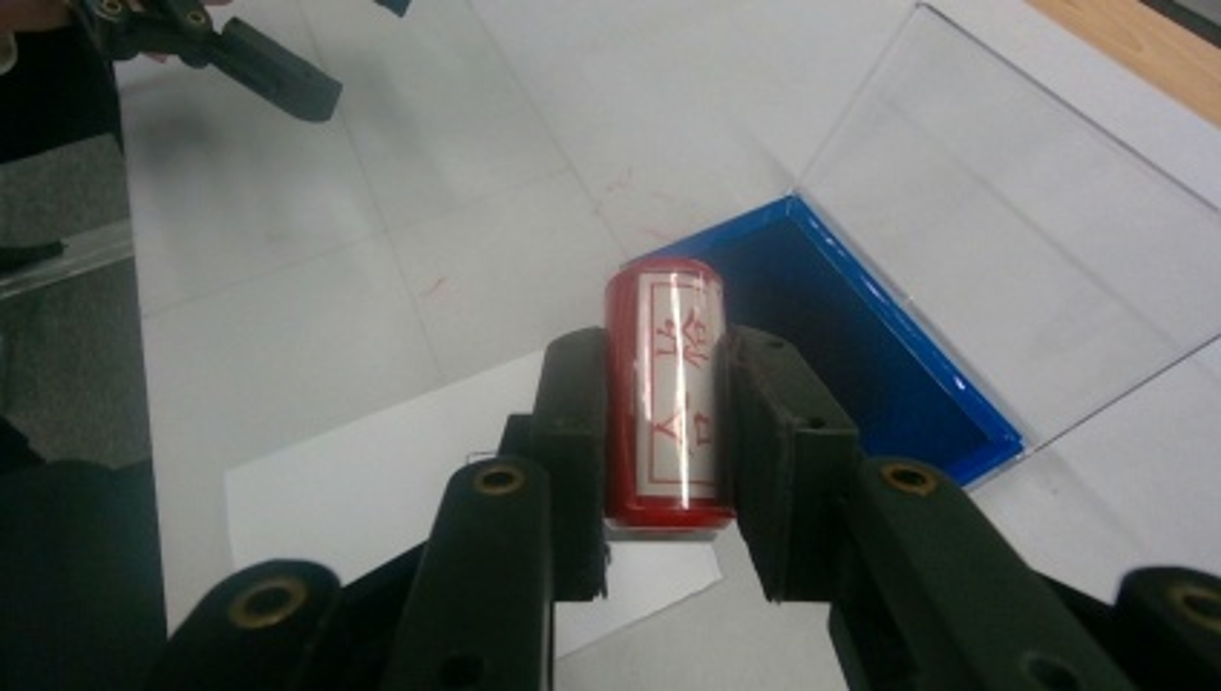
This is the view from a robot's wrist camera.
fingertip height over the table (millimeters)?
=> 114 millimetres
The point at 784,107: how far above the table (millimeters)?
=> 0 millimetres
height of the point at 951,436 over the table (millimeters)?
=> 16 millimetres
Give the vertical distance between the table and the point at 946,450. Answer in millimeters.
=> 16 millimetres
